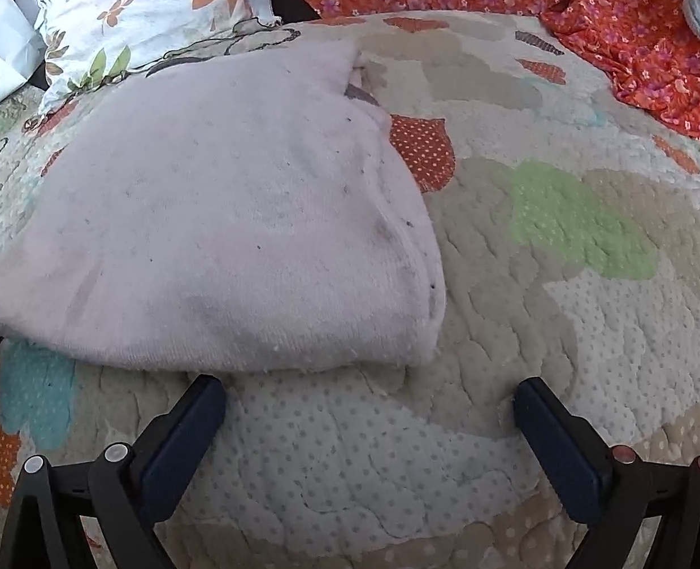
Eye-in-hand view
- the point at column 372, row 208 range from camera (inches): 4.1
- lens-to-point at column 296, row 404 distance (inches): 4.2
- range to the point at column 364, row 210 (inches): 4.2
